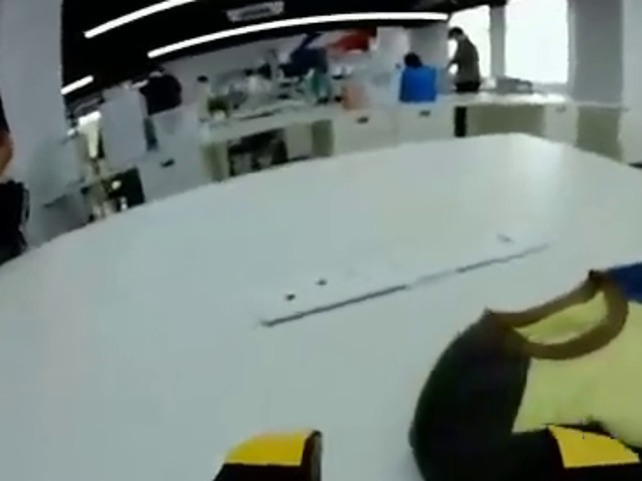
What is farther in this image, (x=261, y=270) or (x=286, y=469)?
(x=261, y=270)

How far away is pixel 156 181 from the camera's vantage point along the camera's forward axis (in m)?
1.97

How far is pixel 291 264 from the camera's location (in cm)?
40.1

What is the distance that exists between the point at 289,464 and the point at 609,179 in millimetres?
696

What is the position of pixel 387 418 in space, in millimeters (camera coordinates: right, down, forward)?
(34, 103, 195)

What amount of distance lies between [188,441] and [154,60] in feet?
22.80

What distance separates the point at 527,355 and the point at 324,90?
220.59 inches

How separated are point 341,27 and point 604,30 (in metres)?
4.38

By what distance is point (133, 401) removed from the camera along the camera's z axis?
0.25 m

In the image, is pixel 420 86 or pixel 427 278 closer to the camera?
pixel 427 278

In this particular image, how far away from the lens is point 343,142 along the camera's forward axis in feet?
7.06

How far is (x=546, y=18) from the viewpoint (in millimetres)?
3967

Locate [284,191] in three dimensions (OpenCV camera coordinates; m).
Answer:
(-0.069, -0.089, 0.675)

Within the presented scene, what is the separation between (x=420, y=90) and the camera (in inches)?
90.67

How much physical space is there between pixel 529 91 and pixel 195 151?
3.77 metres

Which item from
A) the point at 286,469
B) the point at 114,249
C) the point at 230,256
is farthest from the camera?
the point at 114,249

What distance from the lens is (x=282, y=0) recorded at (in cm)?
527.2

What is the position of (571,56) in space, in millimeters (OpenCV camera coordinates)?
(2894, -2457, 3477)

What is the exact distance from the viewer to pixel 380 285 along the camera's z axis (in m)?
0.33

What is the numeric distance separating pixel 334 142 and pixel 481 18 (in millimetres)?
5134

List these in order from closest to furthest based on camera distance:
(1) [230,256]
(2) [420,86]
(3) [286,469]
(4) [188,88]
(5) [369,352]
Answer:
(3) [286,469] < (5) [369,352] < (1) [230,256] < (2) [420,86] < (4) [188,88]

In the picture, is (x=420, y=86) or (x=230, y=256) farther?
(x=420, y=86)

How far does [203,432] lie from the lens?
0.693ft
